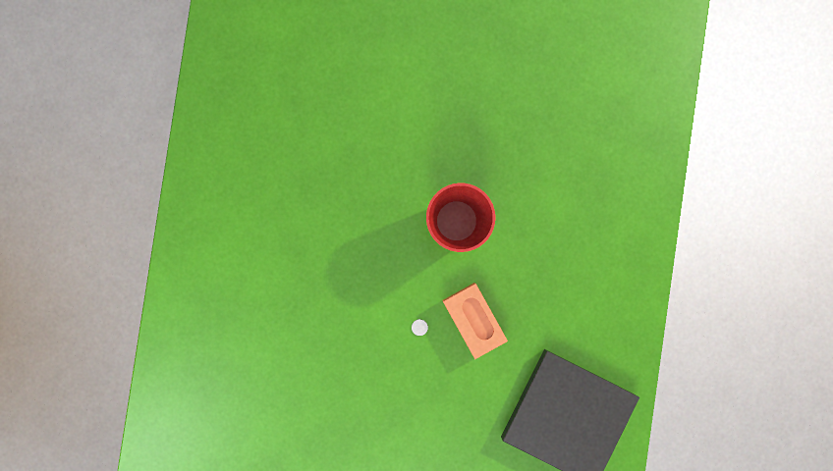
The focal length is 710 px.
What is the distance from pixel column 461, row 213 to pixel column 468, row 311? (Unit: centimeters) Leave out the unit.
11.9
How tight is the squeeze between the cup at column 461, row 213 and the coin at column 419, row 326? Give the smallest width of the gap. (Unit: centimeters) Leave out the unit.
9.9
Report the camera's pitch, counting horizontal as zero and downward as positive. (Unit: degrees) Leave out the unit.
89
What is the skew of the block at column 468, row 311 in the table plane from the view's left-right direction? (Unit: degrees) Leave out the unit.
61
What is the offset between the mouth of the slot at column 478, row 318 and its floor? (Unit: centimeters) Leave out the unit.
0.6
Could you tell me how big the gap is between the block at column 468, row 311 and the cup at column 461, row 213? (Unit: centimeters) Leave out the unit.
4.8
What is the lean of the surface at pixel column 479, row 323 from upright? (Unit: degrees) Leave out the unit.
90
